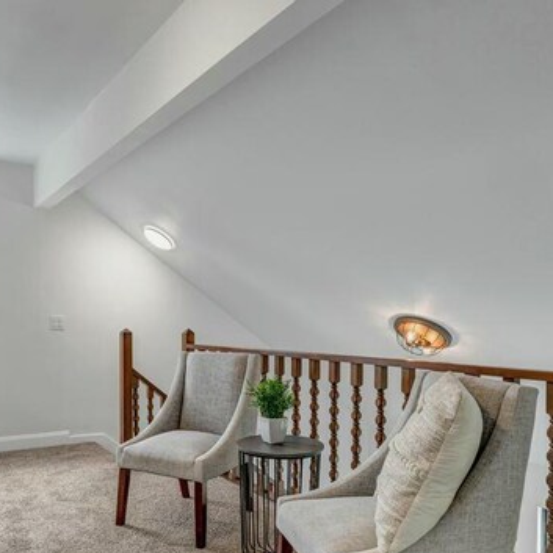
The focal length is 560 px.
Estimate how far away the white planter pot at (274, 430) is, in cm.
249.4
